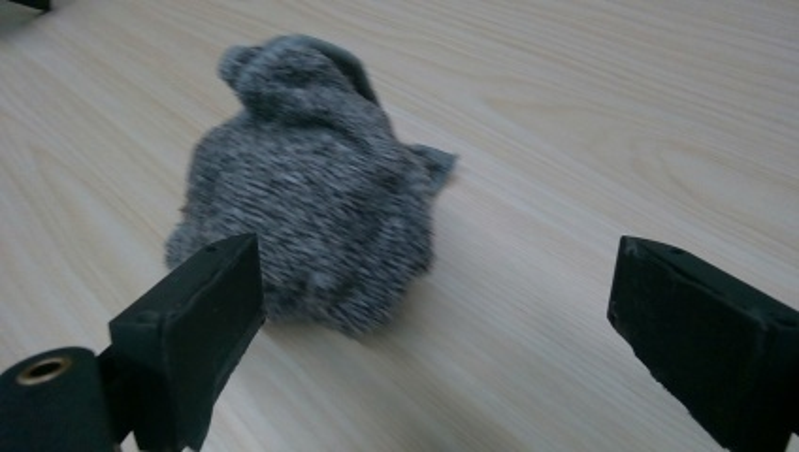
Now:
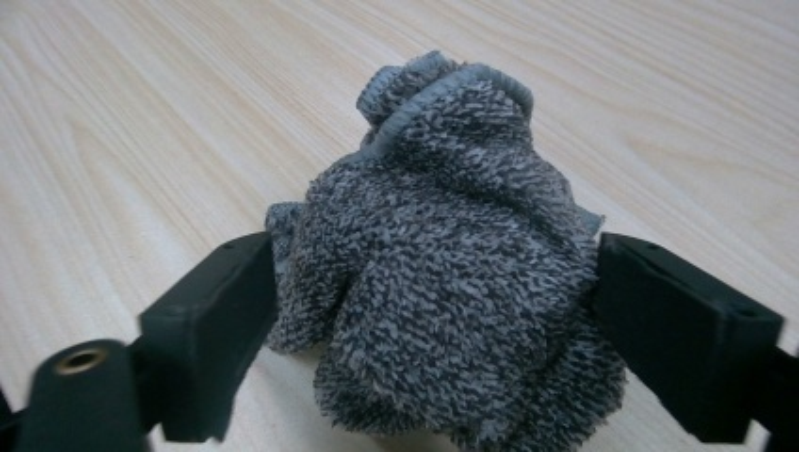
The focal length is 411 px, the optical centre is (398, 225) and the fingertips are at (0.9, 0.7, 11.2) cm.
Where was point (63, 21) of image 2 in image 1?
[25, 74]
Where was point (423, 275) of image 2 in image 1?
[257, 172]
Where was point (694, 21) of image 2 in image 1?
[542, 6]
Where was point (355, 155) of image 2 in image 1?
[233, 119]
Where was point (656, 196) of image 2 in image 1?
[508, 137]
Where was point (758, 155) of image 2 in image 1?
[590, 97]
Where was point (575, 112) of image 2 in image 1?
[444, 84]
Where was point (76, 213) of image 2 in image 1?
[37, 215]
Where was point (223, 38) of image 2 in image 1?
[157, 68]
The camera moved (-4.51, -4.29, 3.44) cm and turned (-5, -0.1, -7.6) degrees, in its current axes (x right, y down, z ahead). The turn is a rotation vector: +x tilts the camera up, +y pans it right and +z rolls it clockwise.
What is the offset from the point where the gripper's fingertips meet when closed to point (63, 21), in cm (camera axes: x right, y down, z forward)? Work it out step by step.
Same point in image 1: (25, 74)
Lens distortion: small
Without the rotation = (25, 74) rotated by (5, 0.1, 7.6) degrees = (37, -19)
Shift in y = -19 − 21 = -40 px
Pixels from centre = -19 − 225 = -244 px
Depth = (focal length × move down − pixels from centre × move ahead) ÷ shift = (411 × (-4.29) − (-244) × 3.44) ÷ (-40) = (-1763.19 − (-839.36)) ÷ (-40) = -923.83 ÷ (-40) = 23.1 cm
Right of the camera ≈ -19.1 cm
Down from the camera ≈ -11.6 cm
From the fingertips = (right, down, depth) − fingertips = (-19.1, -11.6, 23.1) − (0.9, 0.7, 11.2) = (-20.0, -12.3, 11.9) cm
Between the fingers? no
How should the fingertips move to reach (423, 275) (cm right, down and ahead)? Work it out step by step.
Same point in image 1: (257, 172)
Lens distortion: small
Without the rotation = (257, 172) rotated by (5, 0.1, 7.6) degrees = (266, 117)
Shift in y = 117 − 275 = -158 px
Pixels from centre = 117 − 225 = -108 px
Depth = (focal length × move down − pixels from centre × move ahead) ÷ shift = (411 × (-4.29) − (-108) × 3.44) ÷ (-158) = (-1763.19 − (-371.52)) ÷ (-158) = -1391.67 ÷ (-158) = 8.8 cm
Right of the camera = (x − centre x) × depth ÷ focal length = (423 − 398) × 8.8 ÷ 411 = 0.5 cm
Down from the camera = (y − centre y) × depth ÷ focal length = (275 − 225) × 8.8 ÷ 411 = 1.1 cm
From the fingertips = (right, down, depth) − fingertips = (0.5, 1.1, 8.8) − (0.9, 0.7, 11.2) = (-0.4, 0.4, -2.4) cm
Between the fingers? yes
